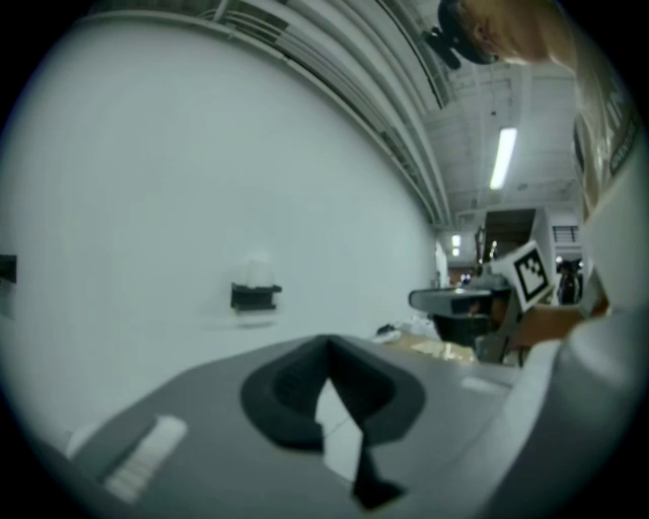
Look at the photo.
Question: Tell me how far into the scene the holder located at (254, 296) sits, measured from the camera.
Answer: 56.3cm.

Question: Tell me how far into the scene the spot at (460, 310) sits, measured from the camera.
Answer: 12.4cm.

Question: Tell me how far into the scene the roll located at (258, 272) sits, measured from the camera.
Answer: 51.1cm.

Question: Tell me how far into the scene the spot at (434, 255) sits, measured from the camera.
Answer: 370.5cm.

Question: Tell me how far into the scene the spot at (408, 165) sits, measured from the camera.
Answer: 169.1cm.

